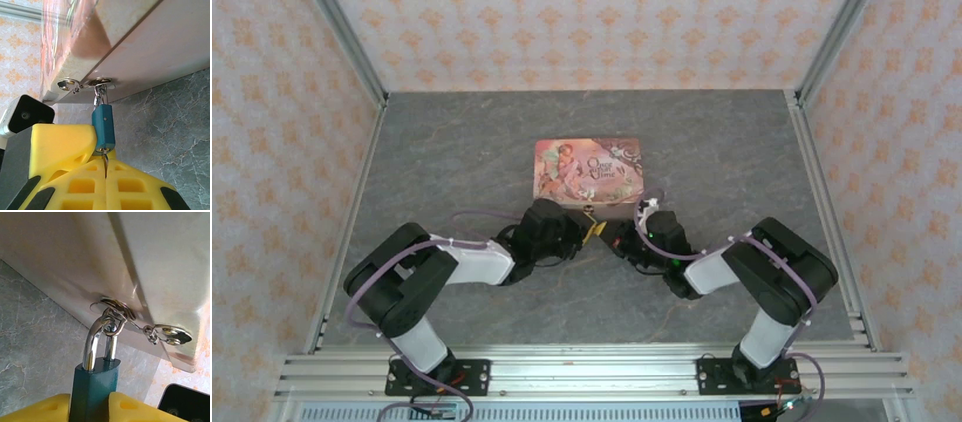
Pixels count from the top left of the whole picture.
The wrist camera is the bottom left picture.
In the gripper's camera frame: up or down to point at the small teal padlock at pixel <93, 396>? up
